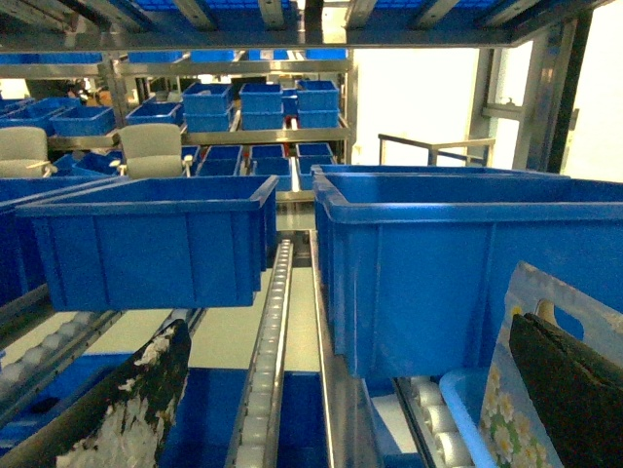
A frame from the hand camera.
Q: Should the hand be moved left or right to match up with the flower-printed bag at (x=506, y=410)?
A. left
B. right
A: B.
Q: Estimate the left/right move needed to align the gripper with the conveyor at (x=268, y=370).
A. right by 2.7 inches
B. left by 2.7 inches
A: B.
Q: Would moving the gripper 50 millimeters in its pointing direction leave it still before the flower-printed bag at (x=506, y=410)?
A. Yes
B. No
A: A.
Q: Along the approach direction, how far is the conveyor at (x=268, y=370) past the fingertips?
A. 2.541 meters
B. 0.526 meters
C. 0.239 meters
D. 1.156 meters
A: C.
